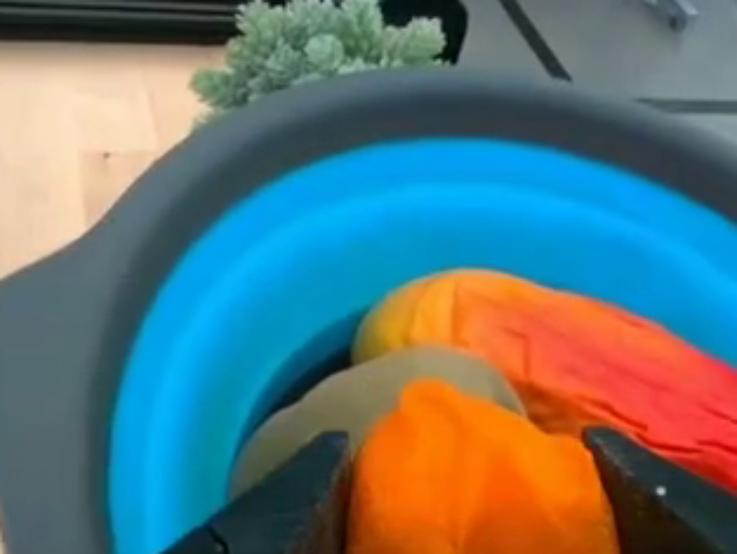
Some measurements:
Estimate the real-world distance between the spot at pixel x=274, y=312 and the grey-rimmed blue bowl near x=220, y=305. distance from the spot at pixel x=274, y=312 to the grey-rimmed blue bowl near x=220, y=305 is roughly 0.7in
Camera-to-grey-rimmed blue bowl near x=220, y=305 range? The range from the camera to the grey-rimmed blue bowl near x=220, y=305 is 6.4in.
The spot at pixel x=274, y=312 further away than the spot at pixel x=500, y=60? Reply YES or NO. NO
